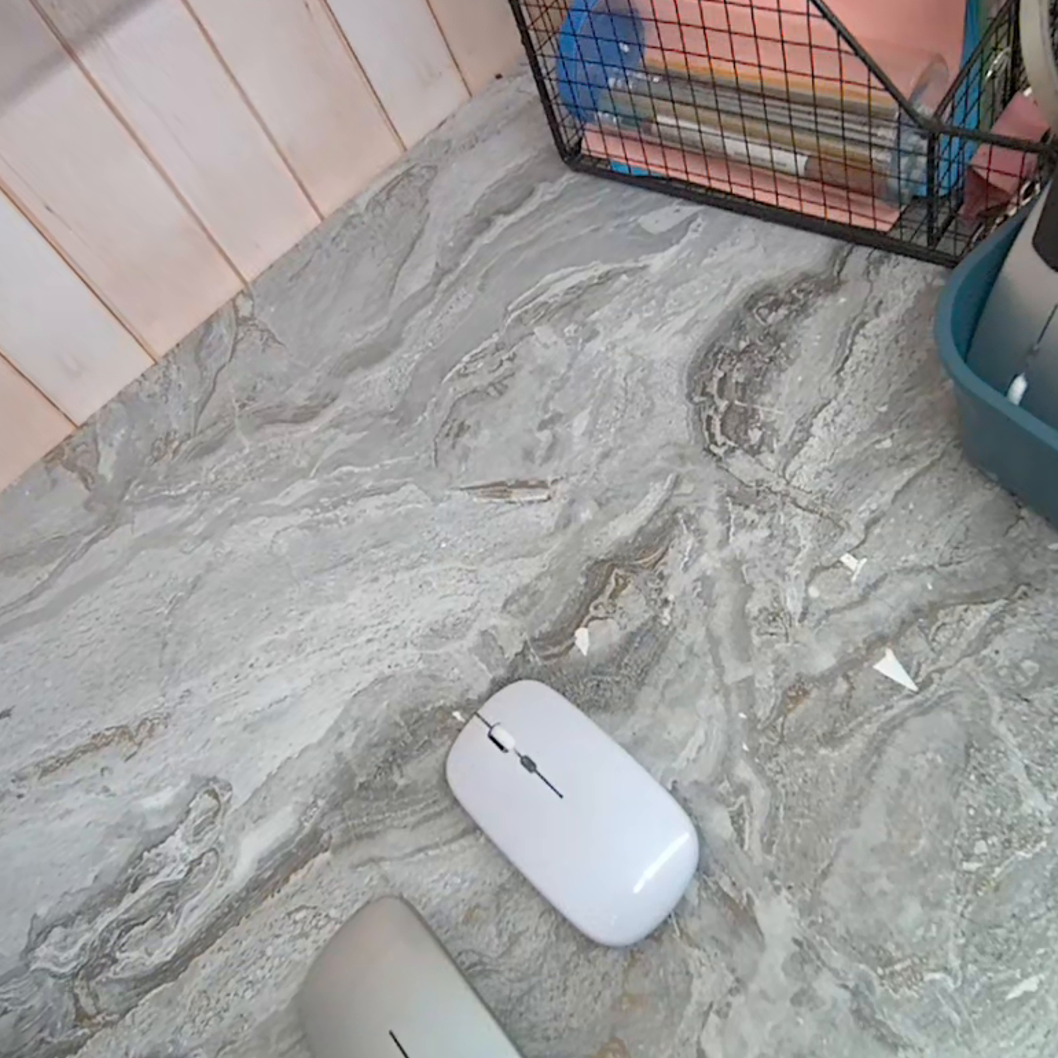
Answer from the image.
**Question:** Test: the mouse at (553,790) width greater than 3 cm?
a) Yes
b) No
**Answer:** a)

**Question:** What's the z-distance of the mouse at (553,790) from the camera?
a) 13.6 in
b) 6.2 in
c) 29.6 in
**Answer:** a)

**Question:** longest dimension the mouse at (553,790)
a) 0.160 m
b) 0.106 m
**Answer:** b)

